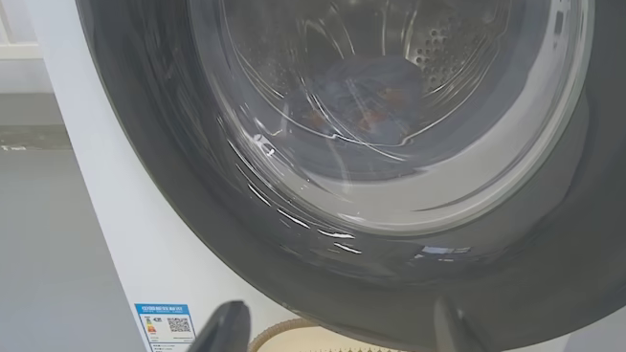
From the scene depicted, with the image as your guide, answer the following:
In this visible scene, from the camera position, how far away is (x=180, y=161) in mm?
441

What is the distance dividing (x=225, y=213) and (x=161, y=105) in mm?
111

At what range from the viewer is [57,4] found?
0.408 meters

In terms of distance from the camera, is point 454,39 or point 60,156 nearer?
point 454,39

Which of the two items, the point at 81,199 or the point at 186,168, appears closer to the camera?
the point at 186,168

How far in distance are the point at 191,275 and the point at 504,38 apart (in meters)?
0.407

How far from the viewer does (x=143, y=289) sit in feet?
1.810

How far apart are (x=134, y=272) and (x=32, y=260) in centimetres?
36.4

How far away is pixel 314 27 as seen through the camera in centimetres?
44.1

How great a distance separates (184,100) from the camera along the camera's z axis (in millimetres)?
428

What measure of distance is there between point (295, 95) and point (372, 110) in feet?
0.250

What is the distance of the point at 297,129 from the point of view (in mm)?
462

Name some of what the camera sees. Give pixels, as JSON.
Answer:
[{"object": "door glass", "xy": [365, 95]}]

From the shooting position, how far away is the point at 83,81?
440 mm

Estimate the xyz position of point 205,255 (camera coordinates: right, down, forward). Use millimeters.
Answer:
(-118, 90, 523)

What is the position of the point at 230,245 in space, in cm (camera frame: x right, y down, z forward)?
(-7.7, 6.6, 44.3)

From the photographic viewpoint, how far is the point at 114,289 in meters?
0.737
